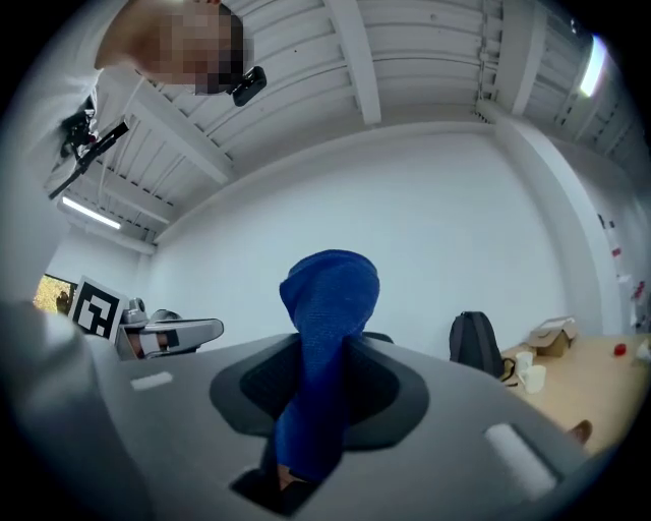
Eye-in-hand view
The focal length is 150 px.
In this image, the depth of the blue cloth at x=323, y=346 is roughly 0.093 metres.
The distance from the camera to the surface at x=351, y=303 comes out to 0.102 metres.
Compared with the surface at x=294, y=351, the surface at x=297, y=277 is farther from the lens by 0.020 metres.
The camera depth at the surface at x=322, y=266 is 0.107 metres.
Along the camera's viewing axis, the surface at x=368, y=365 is 0.069 metres out.
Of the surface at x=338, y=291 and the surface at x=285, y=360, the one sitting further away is the surface at x=338, y=291.
